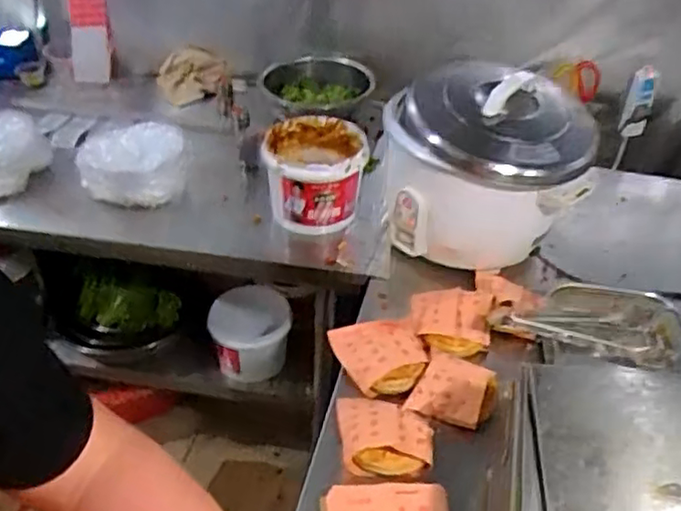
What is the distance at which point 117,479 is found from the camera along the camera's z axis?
0.387 meters

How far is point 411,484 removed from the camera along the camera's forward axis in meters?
0.750

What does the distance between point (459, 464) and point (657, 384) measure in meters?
0.272

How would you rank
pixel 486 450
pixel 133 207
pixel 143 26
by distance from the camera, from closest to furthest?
pixel 486 450
pixel 133 207
pixel 143 26

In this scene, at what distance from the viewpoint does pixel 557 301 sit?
0.998 metres

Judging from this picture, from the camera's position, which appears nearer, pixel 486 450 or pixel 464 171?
pixel 486 450

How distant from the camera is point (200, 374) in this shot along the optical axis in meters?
1.360

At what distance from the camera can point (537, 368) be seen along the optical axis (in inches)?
26.40

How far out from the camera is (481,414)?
84.6cm

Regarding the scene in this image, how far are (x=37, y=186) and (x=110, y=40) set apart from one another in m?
0.382

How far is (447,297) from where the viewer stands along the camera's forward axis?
0.978m

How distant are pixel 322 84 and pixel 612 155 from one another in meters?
0.666

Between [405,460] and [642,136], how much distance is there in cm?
102.9

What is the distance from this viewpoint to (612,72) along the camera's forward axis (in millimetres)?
1370

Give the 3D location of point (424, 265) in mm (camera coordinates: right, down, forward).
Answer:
(142, 16, 1087)

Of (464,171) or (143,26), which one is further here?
(143,26)

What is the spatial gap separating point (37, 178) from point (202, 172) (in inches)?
10.99

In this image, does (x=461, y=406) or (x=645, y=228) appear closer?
(x=461, y=406)

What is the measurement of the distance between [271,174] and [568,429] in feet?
1.976

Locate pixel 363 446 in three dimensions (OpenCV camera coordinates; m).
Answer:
(0.029, 0.239, 0.796)

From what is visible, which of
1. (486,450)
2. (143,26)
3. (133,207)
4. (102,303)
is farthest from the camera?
(143,26)

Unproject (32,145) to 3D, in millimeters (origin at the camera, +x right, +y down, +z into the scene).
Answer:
(-527, -188, 1091)

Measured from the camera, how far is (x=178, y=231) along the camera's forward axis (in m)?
1.125
